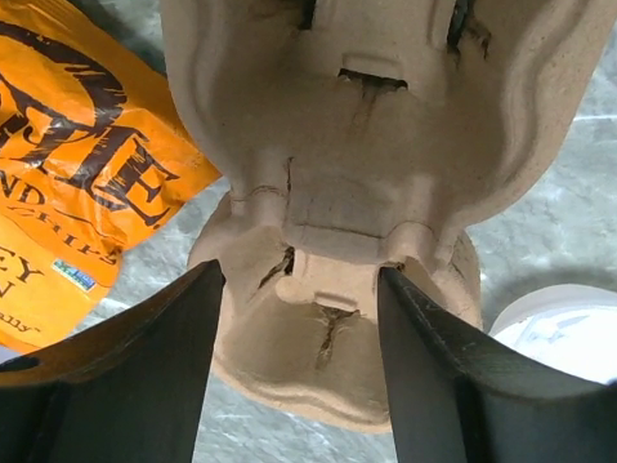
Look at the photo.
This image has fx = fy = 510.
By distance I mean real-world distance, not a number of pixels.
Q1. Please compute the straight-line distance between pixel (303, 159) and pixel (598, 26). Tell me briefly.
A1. My estimate is 0.082 m.

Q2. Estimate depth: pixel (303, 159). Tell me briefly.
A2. Pixel (303, 159) sits about 0.152 m away.

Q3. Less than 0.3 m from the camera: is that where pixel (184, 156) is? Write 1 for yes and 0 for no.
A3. 1

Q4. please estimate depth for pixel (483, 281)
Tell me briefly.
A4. That's 0.237 m.

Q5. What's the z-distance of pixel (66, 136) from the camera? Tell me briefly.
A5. Close to 0.191 m.

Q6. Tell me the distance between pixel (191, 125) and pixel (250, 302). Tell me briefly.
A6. Just about 0.087 m.

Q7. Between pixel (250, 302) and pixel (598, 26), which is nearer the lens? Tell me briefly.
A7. The nearer one is pixel (598, 26).

